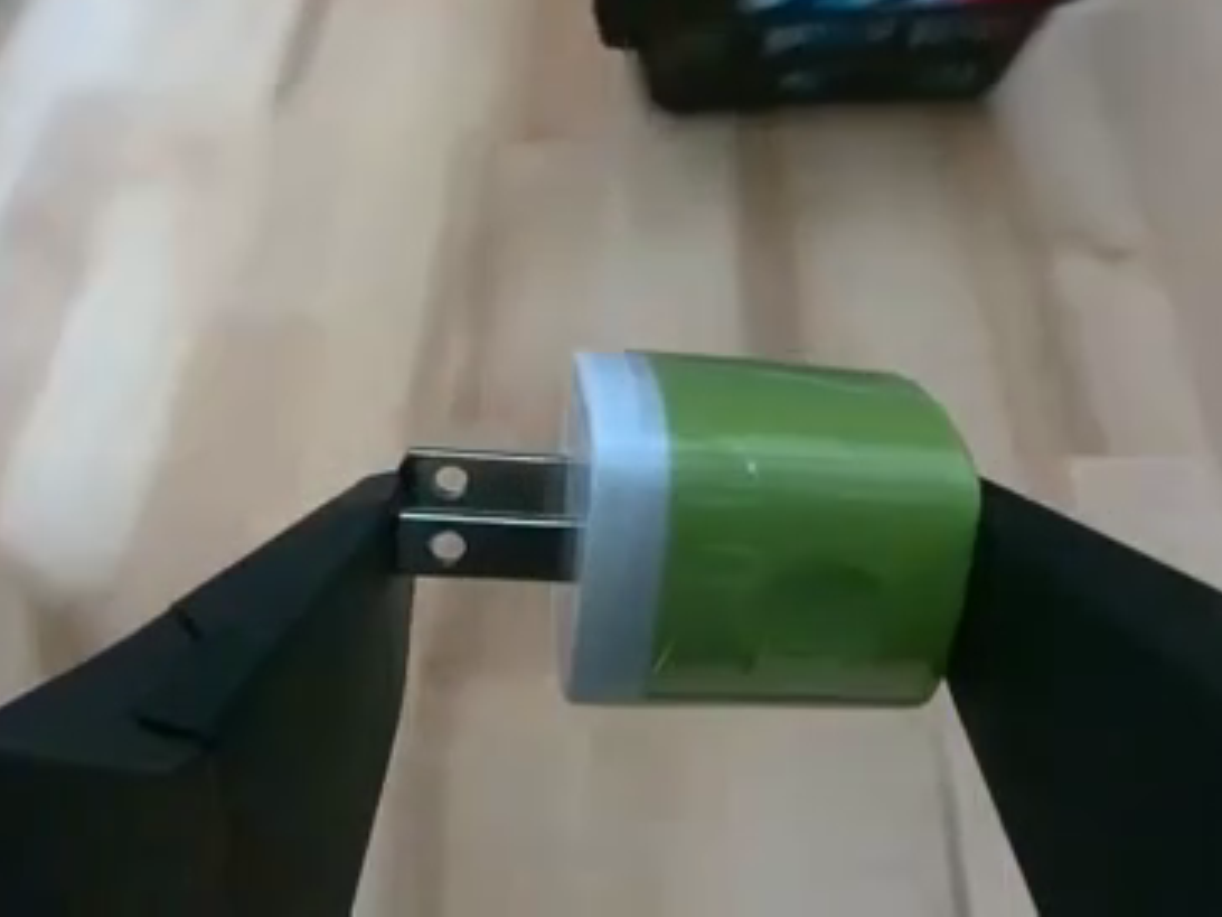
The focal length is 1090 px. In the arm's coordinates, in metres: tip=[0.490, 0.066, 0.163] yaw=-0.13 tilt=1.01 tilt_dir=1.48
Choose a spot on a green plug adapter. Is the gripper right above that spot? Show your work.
Green plug adapter: at (773, 532)
Spot straight below the gripper: (680, 512)
Gap right in the picture ≈ 0.007 m
Gap up in the picture ≈ -0.012 m
Picture right, in the arm's axes = (cos(yaw), sin(yaw)) = (cos(-0.13), sin(-0.13)) = (0.992, -0.130)
Picture up, in the arm's axes = (-sin(yaw), cos(yaw)) = (0.130, 0.992)
Move = gap right * picture right + gap up * picture up = 0.007 * (0.992, -0.130) + (-0.012) * (0.130, 0.992) = (0.005, -0.013) m
New position = tip + move = (0.490, 0.066) + (0.005, -0.013) = (0.495, 0.053) m
Length of the move = sqrt(0.005^2 + (-0.013)^2) = 0.014 m
Lined up (within 0.02 m)? 0.014 < 0.02, so yes
